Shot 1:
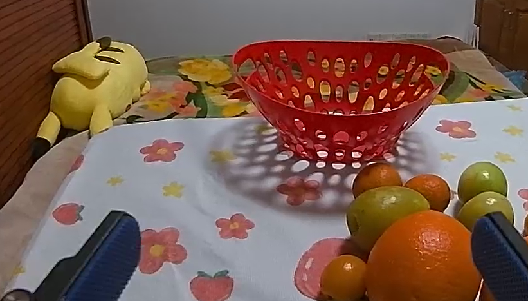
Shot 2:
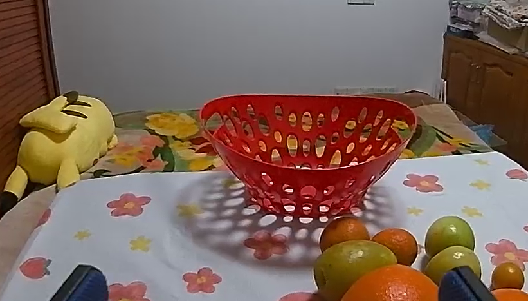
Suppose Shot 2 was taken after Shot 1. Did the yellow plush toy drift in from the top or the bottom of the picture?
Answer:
the top
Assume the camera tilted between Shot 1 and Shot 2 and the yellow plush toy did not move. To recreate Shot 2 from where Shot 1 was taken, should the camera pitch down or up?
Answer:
up
